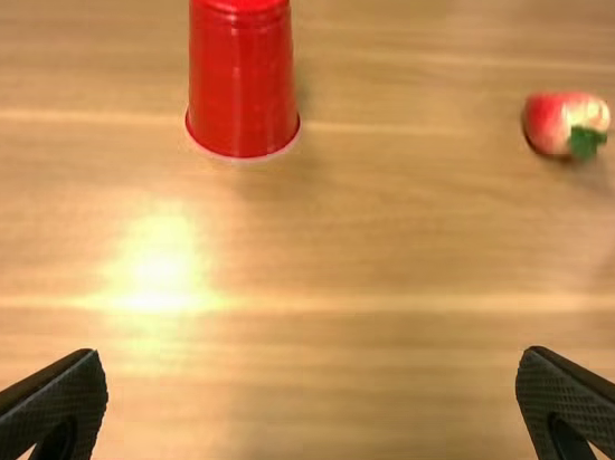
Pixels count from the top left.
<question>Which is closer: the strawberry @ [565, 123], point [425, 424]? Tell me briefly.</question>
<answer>Checking the strawberry @ [565, 123] against point [425, 424], the one with less depth is point [425, 424].</answer>
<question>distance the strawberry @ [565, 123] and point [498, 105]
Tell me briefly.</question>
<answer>The actual distance between the strawberry @ [565, 123] and point [498, 105] is close to 7.9 centimeters.</answer>
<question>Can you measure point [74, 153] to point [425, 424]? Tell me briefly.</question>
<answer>Measured point to point, point [74, 153] and point [425, 424] are 30.4 centimeters apart.</answer>
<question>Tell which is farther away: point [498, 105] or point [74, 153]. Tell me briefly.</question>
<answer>Comparing point [498, 105] with point [74, 153], the object at greater depth is point [498, 105].</answer>
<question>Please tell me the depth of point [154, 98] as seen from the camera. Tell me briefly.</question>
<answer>The estimated depth of point [154, 98] from the camera is 36.9 centimeters.</answer>
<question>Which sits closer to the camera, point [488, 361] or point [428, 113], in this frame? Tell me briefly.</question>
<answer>Point [488, 361] and point [428, 113] differ in depth, and the closer of them is point [488, 361].</answer>
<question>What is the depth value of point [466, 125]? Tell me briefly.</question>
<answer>The estimated depth of point [466, 125] from the camera is 38.9 centimeters.</answer>
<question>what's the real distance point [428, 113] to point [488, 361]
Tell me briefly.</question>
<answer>A straight line from point [428, 113] to point [488, 361] would be 22.5 centimeters long.</answer>
